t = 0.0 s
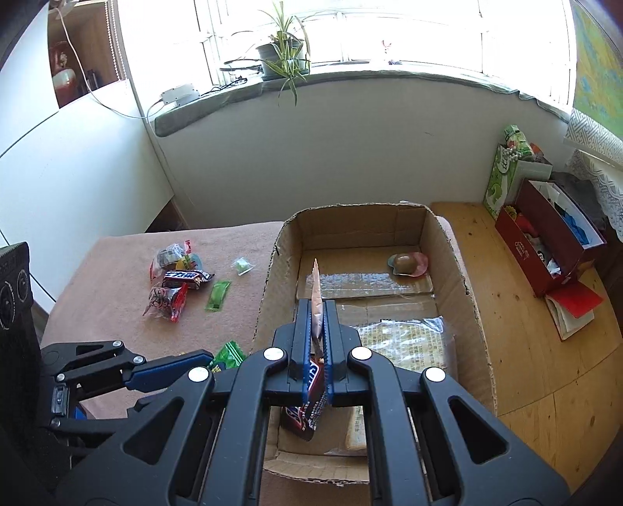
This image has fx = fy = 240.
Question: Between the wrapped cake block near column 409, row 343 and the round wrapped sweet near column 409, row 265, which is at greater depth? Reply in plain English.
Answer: Comparing how far the wrapped cake block near column 409, row 343 and the round wrapped sweet near column 409, row 265 are from the camera, the farther is the round wrapped sweet.

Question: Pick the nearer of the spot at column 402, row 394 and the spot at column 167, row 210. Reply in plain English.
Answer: Of the two, the spot at column 402, row 394 and the spot at column 167, row 210, the one nearest the camera is the spot at column 402, row 394.

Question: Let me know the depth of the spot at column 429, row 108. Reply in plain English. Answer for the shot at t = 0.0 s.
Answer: Seen from the camera, the spot at column 429, row 108 lies at a depth of 53.6 centimetres.

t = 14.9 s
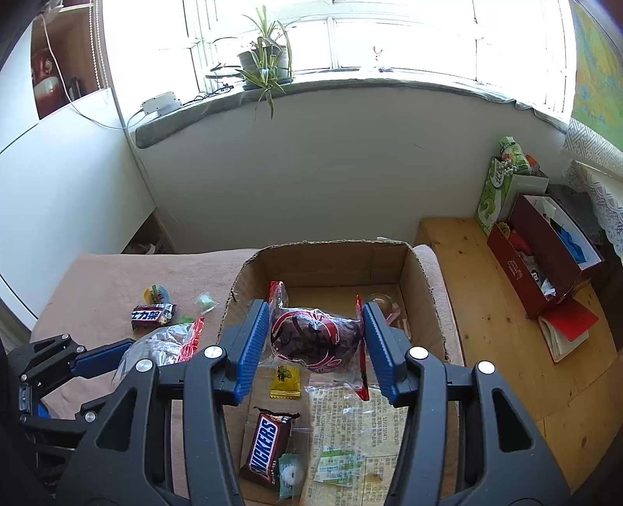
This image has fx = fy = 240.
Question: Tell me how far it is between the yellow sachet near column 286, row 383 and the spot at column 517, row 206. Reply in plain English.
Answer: The actual distance between the yellow sachet near column 286, row 383 and the spot at column 517, row 206 is close to 73.3 centimetres.

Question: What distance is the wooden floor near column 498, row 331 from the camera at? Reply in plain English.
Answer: In this image, the depth of the wooden floor near column 498, row 331 is roughly 41.3 centimetres.

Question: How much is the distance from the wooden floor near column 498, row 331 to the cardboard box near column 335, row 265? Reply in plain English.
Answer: A string stretched from the wooden floor near column 498, row 331 to the cardboard box near column 335, row 265 would measure 47.9 centimetres.

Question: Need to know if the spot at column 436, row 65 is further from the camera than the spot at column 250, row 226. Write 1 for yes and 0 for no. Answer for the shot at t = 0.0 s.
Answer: 1

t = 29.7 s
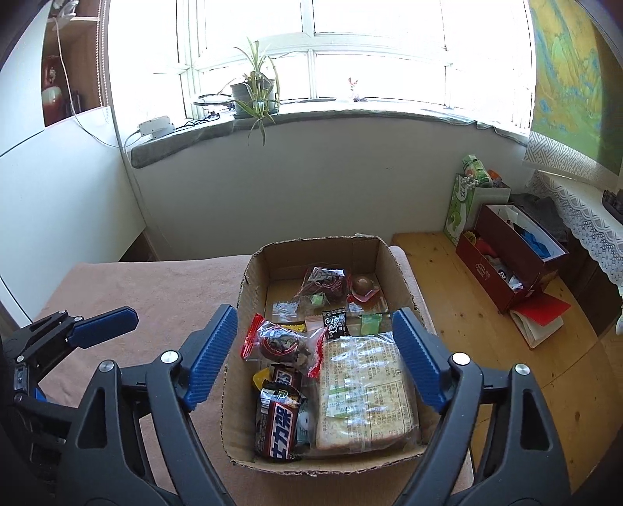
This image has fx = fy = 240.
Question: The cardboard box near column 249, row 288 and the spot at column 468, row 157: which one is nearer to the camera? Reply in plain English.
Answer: From the camera's viewpoint, the closer of the cardboard box near column 249, row 288 and the spot at column 468, row 157 is the cardboard box near column 249, row 288.

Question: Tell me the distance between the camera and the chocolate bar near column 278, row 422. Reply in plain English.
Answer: From the viewpoint of this photo, the chocolate bar near column 278, row 422 is 15.1 centimetres away.

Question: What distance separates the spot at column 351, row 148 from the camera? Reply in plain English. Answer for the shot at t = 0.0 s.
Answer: The distance between the lens and the spot at column 351, row 148 is 66.0 centimetres.

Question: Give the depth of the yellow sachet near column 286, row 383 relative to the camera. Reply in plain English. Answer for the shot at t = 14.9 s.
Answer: The depth of the yellow sachet near column 286, row 383 is 19.0 centimetres.

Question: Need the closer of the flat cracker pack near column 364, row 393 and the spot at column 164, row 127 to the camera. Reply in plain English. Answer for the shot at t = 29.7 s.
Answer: Of the two, the flat cracker pack near column 364, row 393 and the spot at column 164, row 127, the one nearest the camera is the flat cracker pack near column 364, row 393.

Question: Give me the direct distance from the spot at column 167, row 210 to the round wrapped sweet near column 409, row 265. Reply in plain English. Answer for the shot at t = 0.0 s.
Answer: Between the spot at column 167, row 210 and the round wrapped sweet near column 409, row 265, the distance is 95.5 centimetres.

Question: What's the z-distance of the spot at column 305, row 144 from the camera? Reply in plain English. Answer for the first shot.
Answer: The depth of the spot at column 305, row 144 is 66.3 centimetres.

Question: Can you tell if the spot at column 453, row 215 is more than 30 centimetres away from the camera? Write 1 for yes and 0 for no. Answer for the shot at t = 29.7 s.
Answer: 1

